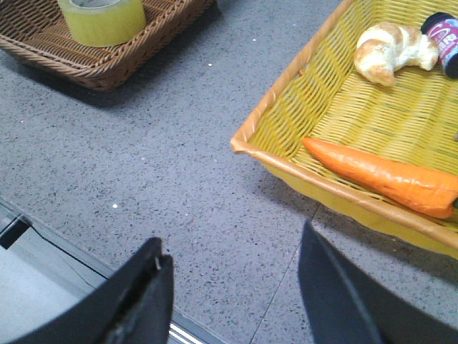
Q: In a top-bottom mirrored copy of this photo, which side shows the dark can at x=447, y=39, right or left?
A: Right.
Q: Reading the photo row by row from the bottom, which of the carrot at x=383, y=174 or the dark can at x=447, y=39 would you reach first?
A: The carrot.
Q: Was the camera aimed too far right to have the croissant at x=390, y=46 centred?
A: No.
